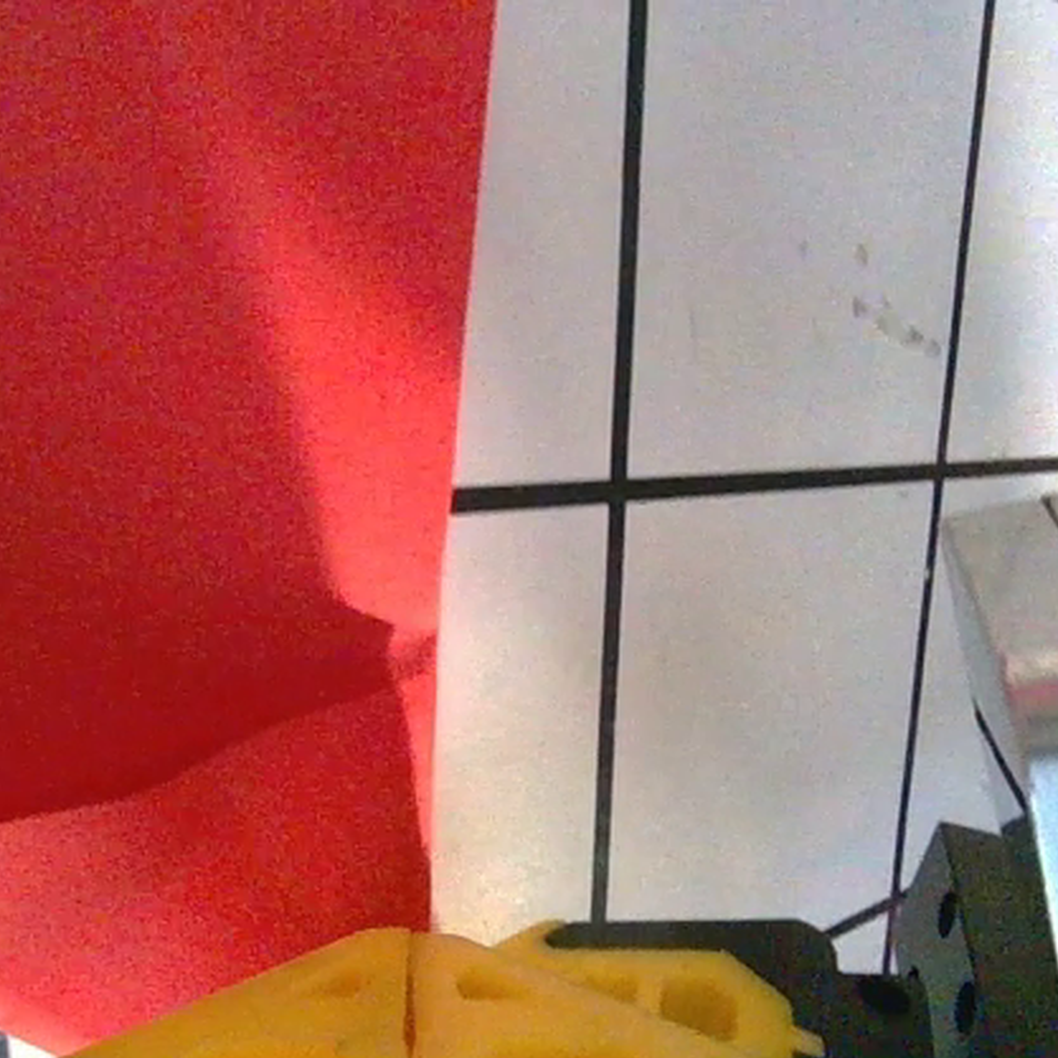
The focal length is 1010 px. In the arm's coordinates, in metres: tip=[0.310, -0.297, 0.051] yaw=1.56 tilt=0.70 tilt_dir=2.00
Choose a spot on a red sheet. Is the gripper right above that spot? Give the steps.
Red sheet: at (26, 331)
Spot straight below the gripper: (221, 850)
Gap right in the picture ≈ -0.019 m
Gap up in the picture ≈ 0.061 m
Picture right, in the arm's axes = (cos(yaw), sin(yaw)) = (cos(1.56), sin(1.56)) = (0.011, 1.000)
Picture up, in the arm's axes = (-sin(yaw), cos(yaw)) = (-1.000, 0.011)
Move = gap right × picture right + gap up × picture up = -0.019 × (0.011, 1.000) + 0.061 × (-1.000, 0.011) = (-0.061, -0.018) m
Goal = tip + move = (0.310, -0.297) + (-0.061, -0.018) = (0.249, -0.315) m
Distance to move = √((-0.061)² + (-0.018)²) = 0.064 m
Lined up (within 0.02 m)? 0.064 ≥ 0.02, so no
